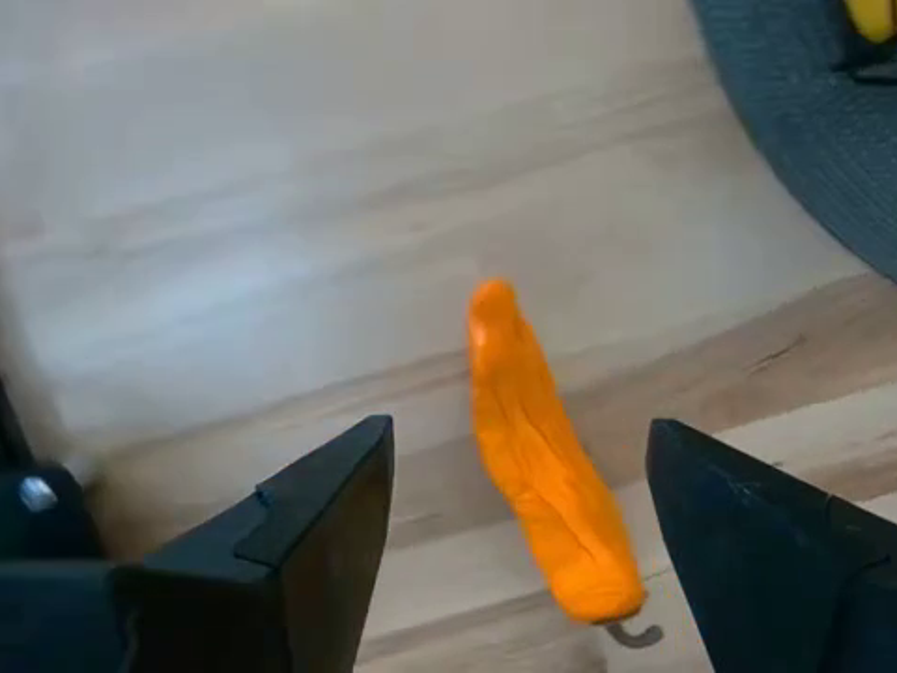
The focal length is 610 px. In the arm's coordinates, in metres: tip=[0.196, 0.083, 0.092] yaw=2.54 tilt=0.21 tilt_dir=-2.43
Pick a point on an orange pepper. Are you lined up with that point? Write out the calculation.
Orange pepper: at (541, 458)
Going straight down, the gripper lands at: (496, 364)
Gap right in the image ≈ 0.015 m
Gap up in the image ≈ -0.032 m
Image right, in the arm's axes = (cos(yaw), sin(yaw)) = (cos(2.54), sin(2.54)) = (-0.824, 0.566)
Image up, in the arm's axes = (-sin(yaw), cos(yaw)) = (-0.566, -0.824)
Move = gap right × image right + gap up × image up = 0.015 × (-0.824, 0.566) + (-0.032) × (-0.566, -0.824) = (0.006, 0.035) m
New position = tip + move = (0.196, 0.083) + (0.006, 0.035) = (0.202, 0.118) m
Distance to move = √(0.006² + 0.035²) = 0.036 m
Lined up (within 0.02 m)? 0.036 ≥ 0.02, so no
